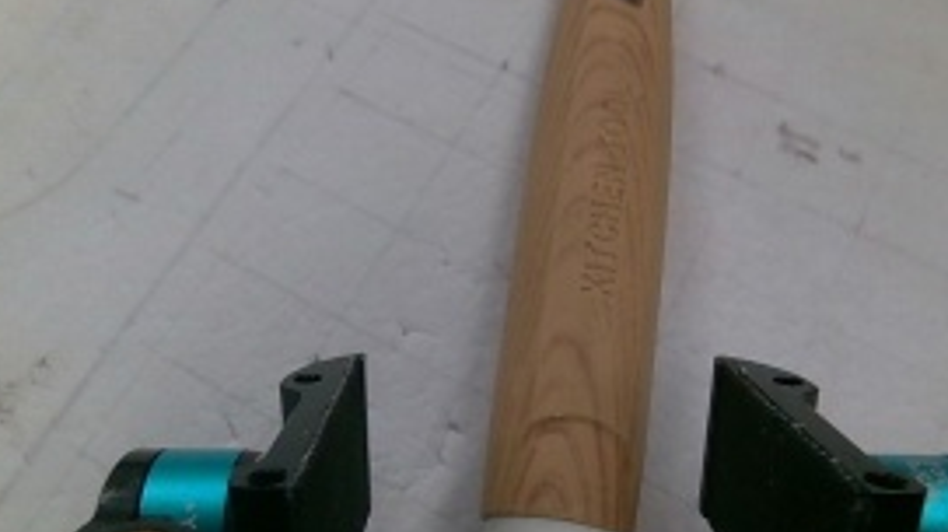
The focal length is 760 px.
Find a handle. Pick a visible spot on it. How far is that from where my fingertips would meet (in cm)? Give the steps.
Where the fingertips would meet: pixel (530, 428), depth ≈ 11.4 cm
Handle: pixel (564, 449), depth ≈ 10.1 cm
Forward = object depth - fingertip depth = 10.1 - 11.4 = -1.3 cm
Right of the fingertips ≈ 0.4 cm
Down from the fingertips ≈ 0.2 cm
Straight-line distance = √(forward² + right² + down²) = √((-1.3)² + 0.4² + 0.2²) = 1.4 cm
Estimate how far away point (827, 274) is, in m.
0.132
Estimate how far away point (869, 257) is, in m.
0.133
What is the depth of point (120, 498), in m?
0.072
